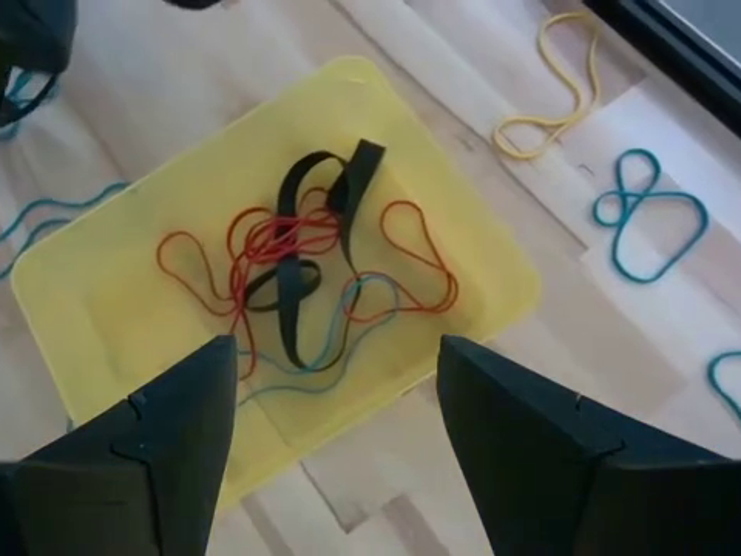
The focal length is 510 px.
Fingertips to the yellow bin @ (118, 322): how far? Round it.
28 cm
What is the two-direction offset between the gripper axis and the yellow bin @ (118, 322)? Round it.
left 14 cm, down 10 cm
